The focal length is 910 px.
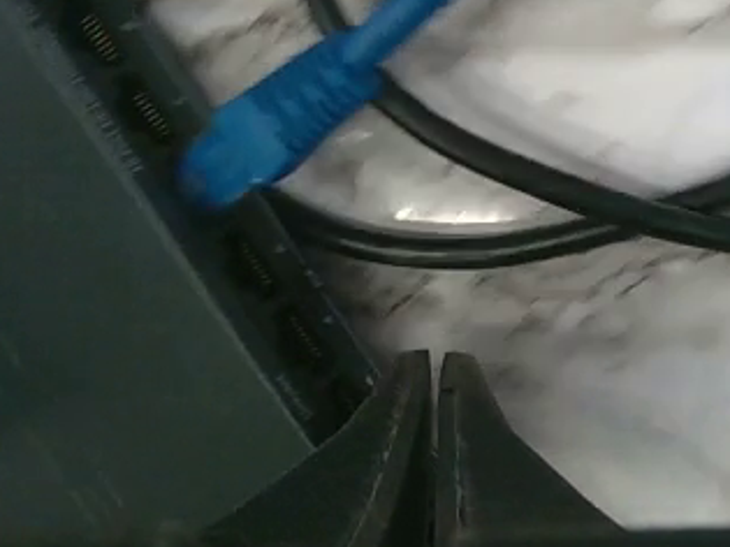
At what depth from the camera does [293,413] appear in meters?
0.143

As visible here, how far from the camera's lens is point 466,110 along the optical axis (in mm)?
145

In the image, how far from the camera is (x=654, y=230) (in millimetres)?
132

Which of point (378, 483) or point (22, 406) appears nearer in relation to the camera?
point (378, 483)

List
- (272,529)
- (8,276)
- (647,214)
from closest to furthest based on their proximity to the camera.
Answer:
(272,529)
(647,214)
(8,276)

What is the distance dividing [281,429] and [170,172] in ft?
0.144

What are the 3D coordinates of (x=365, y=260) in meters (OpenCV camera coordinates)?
(0.000, -0.002, 0.158)

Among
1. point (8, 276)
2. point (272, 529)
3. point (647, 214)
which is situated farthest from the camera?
point (8, 276)

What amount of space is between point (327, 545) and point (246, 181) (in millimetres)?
78

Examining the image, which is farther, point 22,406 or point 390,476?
point 22,406

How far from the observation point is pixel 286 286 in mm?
150

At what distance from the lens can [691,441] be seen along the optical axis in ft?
0.485

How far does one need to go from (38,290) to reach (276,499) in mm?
83

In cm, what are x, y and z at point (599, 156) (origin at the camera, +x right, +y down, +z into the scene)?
(3.6, -1.8, 13.8)

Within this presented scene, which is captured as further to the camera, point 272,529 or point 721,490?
point 721,490

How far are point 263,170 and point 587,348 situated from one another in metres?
0.060

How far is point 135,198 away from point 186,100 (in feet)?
0.067

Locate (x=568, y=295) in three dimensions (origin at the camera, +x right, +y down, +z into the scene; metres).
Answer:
(0.034, 0.004, 0.148)

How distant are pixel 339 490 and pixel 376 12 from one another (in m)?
0.071

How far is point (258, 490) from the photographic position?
0.149 metres

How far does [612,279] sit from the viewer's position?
14.4cm

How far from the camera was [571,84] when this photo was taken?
0.447ft

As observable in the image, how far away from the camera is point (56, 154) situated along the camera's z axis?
145mm
